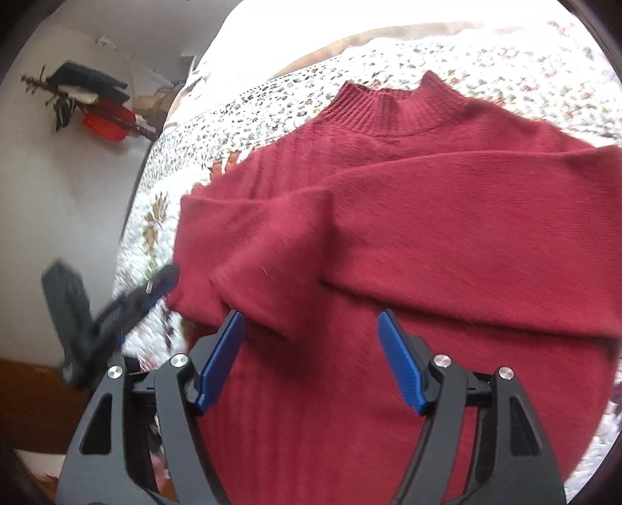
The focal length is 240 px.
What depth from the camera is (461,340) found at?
13.6 cm

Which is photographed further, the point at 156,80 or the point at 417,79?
the point at 156,80

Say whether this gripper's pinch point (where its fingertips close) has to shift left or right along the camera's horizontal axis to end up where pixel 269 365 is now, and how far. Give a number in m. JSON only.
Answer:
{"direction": "left", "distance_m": 0.040}

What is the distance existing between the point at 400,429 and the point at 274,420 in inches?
4.76

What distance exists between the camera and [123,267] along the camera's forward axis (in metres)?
0.474

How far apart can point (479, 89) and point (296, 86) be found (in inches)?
10.54

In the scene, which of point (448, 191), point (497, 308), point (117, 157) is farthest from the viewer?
point (117, 157)

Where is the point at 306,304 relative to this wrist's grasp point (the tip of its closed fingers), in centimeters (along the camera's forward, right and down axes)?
(6.2, -0.5, 0.4)

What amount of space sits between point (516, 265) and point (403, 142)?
14.4cm

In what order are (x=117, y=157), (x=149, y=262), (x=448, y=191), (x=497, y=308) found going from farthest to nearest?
(x=117, y=157) > (x=149, y=262) > (x=448, y=191) > (x=497, y=308)

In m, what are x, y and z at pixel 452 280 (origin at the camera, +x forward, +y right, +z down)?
(0.149, 0.101, 0.019)

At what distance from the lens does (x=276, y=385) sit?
19.9 cm

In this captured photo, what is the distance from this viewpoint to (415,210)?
0.569 ft

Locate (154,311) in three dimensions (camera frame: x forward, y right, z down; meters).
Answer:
(0.342, -0.273, 0.101)

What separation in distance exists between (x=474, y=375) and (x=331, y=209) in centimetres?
16.2

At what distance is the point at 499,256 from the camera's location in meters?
0.133

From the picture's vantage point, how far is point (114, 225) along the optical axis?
1.415m

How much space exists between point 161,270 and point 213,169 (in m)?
0.200

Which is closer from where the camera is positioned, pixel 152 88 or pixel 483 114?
pixel 483 114

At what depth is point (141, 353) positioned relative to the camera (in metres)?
0.343

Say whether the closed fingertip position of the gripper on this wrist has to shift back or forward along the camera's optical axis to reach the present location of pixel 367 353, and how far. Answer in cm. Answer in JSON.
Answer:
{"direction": "forward", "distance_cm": 3.8}

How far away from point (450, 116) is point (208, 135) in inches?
15.88

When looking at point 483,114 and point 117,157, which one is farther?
point 117,157

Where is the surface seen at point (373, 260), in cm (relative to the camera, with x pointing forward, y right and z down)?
(18.3, 4.8, 0.5)

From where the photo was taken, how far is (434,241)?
0.528ft

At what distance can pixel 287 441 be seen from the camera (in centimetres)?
18.0

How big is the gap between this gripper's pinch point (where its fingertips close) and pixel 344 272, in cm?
7.1
